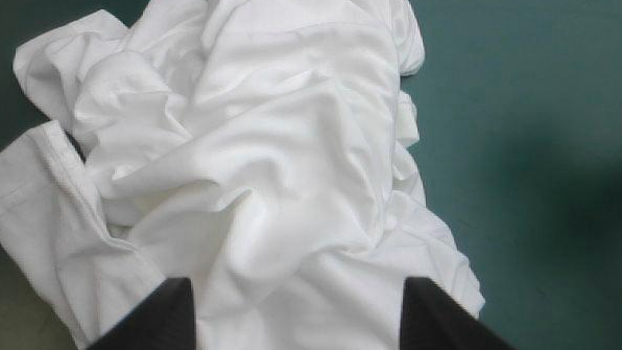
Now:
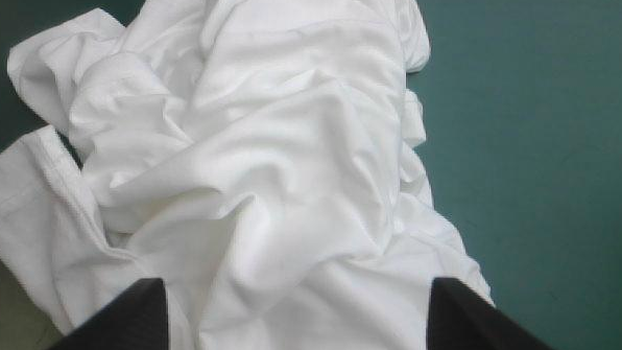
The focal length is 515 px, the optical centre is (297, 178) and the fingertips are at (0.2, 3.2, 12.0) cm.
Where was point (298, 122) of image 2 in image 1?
[295, 119]
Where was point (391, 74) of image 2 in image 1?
[386, 75]
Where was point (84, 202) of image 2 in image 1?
[87, 193]
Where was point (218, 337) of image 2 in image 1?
[215, 326]
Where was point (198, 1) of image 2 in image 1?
[200, 3]
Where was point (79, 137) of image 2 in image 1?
[83, 131]
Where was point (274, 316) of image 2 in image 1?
[269, 305]
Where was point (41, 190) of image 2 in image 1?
[45, 182]
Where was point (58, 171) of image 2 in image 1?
[63, 164]
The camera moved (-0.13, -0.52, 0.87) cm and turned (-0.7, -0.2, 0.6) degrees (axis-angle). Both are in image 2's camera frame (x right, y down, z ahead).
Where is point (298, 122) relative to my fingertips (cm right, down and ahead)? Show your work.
Same point in image 1: (295, 119)
Lens distortion: small
Corrected for the turn = (295, 119) rotated by (0.7, 0.2, -0.6) degrees = (296, 113)
Shift in y = 113 - 122 = -9 px, too small to triangulate
Depth by eye: about 22.5 cm
Right of the camera = (x - centre x) * depth / focal length = (298 - 297) * 22.5 / 515 = 0.0 cm
Down from the camera = (y - centre y) * depth / focal length = (122 - 178) * 22.5 / 515 = -2.4 cm
Offset = (right, down, depth) - fingertips = (0.0, -2.4, 22.5) - (0.2, 3.2, 12.0) = (-0.2, -5.6, 10.5) cm
Between the fingers? no
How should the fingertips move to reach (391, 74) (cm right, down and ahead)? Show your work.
Same point in image 1: (386, 75)
Lens distortion: small
Corrected for the turn = (386, 75) rotated by (0.7, 0.2, -0.6) degrees = (387, 67)
Shift in y = 67 - 74 = -7 px, too small to triangulate
Depth by eye: about 24.4 cm
Right of the camera = (x - centre x) * depth / focal length = (391 - 297) * 24.4 / 515 = 4.5 cm
Down from the camera = (y - centre y) * depth / focal length = (74 - 178) * 24.4 / 515 = -4.9 cm
Offset = (right, down, depth) - fingertips = (4.5, -4.9, 24.4) - (0.2, 3.2, 12.0) = (4.3, -8.1, 12.4) cm
Between the fingers? no
